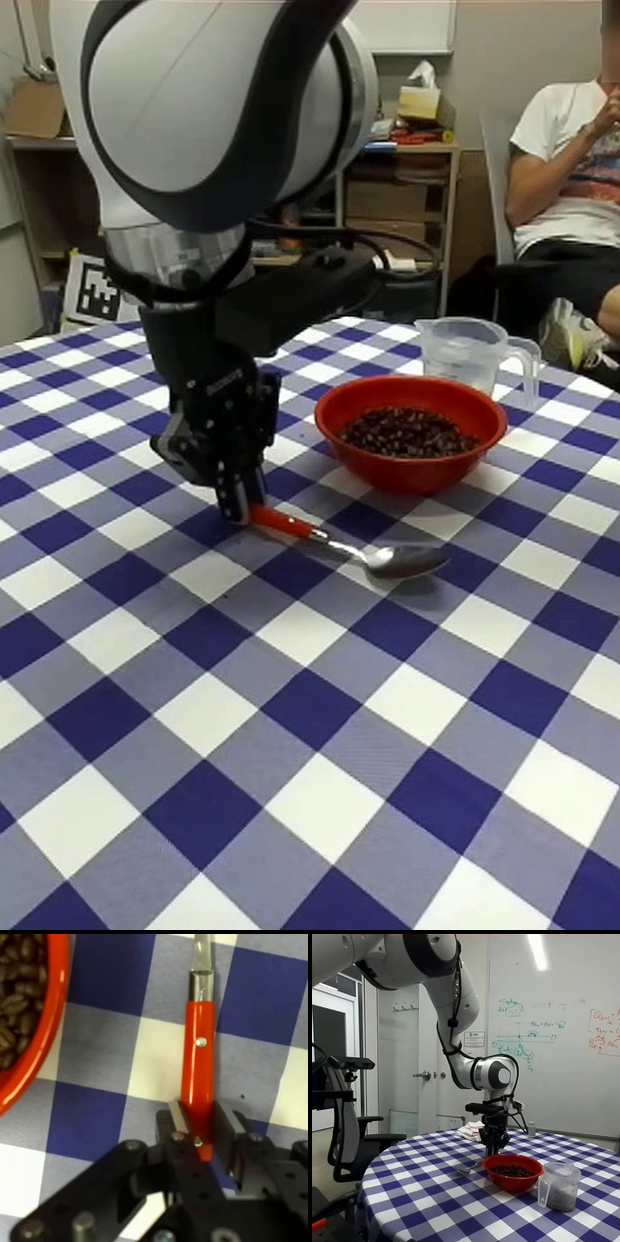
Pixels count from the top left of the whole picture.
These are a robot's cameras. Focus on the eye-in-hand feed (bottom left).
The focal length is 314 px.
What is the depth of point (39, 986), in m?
0.14
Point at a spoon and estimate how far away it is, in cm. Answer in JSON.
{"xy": [198, 1062], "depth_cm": 15.8}
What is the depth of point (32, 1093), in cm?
17.6
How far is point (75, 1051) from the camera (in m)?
0.17
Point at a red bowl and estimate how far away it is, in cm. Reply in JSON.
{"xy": [57, 998], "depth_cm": 11.5}
